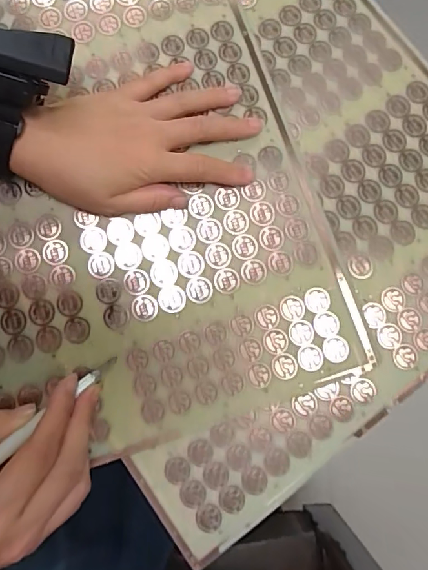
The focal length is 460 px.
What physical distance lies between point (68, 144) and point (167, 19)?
0.15 m

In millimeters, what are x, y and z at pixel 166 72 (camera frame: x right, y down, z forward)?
(-34, -159, 315)

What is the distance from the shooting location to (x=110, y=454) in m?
0.33

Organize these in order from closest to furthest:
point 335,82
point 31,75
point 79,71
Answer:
1. point 31,75
2. point 79,71
3. point 335,82

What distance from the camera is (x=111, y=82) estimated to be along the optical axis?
323 millimetres

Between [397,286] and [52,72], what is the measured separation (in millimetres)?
283

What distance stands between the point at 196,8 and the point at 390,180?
20.2cm

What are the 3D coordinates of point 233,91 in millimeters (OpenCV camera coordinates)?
(15, -149, 332)

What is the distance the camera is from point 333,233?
1.161 ft

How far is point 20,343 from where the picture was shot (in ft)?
1.04

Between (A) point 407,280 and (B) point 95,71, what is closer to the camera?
(B) point 95,71

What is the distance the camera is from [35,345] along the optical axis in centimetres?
32.0

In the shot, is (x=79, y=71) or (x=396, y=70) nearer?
(x=79, y=71)

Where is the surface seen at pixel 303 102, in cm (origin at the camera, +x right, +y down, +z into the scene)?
(6.9, -14.4, 34.9)

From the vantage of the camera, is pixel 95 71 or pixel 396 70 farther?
pixel 396 70

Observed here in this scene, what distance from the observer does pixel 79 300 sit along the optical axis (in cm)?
32.3

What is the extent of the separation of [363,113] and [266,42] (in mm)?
94

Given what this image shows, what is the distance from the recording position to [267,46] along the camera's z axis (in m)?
0.34

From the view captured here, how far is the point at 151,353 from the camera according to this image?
0.33 metres

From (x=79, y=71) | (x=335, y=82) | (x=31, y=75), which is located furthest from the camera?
(x=335, y=82)

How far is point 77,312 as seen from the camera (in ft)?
1.06

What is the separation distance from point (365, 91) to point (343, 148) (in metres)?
0.05

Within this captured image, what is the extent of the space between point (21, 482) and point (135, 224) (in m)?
0.17
